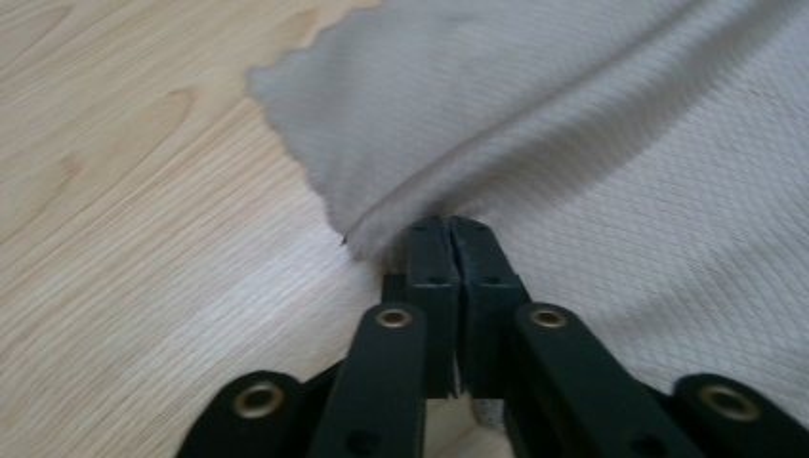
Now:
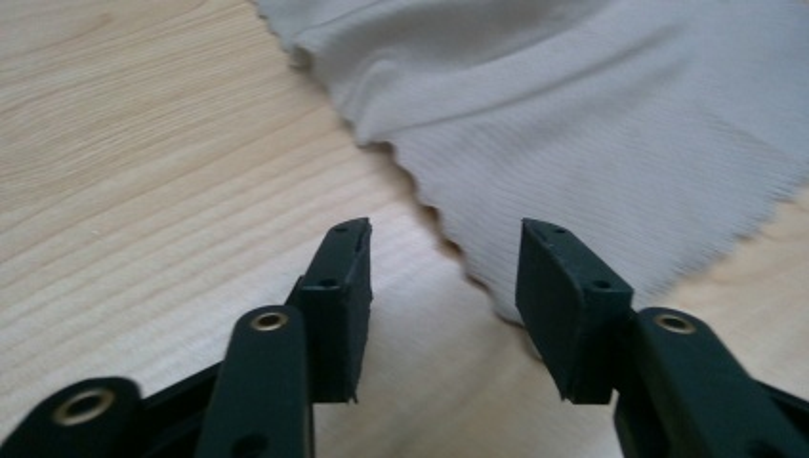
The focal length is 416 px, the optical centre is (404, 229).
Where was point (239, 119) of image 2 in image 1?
[284, 337]
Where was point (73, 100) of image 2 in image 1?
[65, 331]
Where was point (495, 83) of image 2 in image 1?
[628, 208]
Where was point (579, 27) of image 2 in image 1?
[740, 64]
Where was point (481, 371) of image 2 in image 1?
out of view
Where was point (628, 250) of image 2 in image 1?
out of view
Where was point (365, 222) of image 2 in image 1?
on the gripper
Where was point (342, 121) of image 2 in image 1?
hidden
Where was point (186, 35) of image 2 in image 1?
[180, 180]
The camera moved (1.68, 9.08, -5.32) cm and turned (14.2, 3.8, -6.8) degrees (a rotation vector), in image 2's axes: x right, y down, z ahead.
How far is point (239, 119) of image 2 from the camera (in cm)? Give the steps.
In image 1: (284, 337)
Lens distortion: small
Corrected for the turn = (284, 337) rotated by (-14.2, -3.8, 6.8) degrees = (219, 442)
Disparity in y = 442 - 119 = 323 px
Pixels from centre = 442 - 229 = 213 px
Depth = (focal length × move down - pixels from centre × move ahead) / disparity = (416 × 9.08 - 213 × (-5.32)) / 323 = (3777.28 - (-1133.16)) / 323 = 4910.44 / 323 = 15.2 cm
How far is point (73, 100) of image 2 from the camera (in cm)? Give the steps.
In image 1: (65, 331)
Lens distortion: small
Corrected for the turn = (65, 331) rotated by (-14.2, -3.8, 6.8) degrees = (-36, 409)
Disparity in y = 409 - 100 = 309 px
Pixels from centre = 409 - 229 = 180 px
Depth = (focal length × move down - pixels from centre × move ahead) / disparity = (416 × 9.08 - 180 × (-5.32)) / 309 = (3777.28 - (-957.6)) / 309 = 4734.88 / 309 = 15.3 cm
